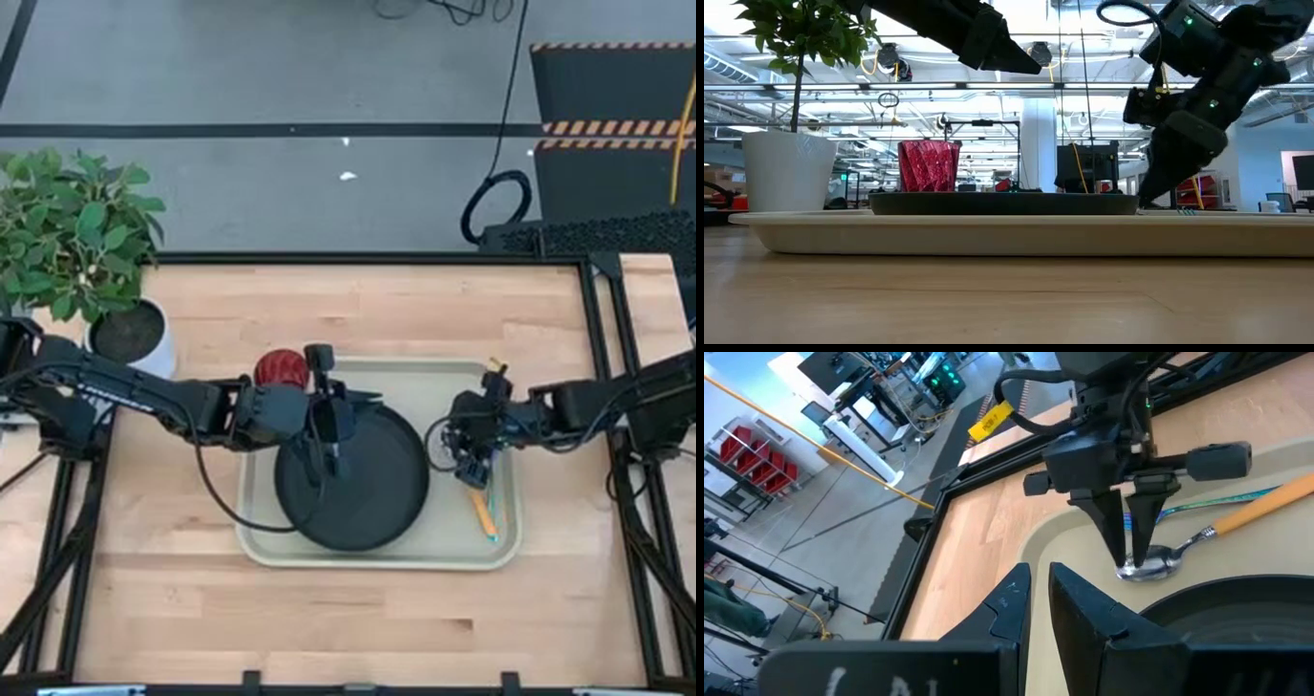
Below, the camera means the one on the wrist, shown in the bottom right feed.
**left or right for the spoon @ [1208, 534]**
right

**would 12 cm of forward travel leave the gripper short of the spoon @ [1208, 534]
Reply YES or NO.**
YES

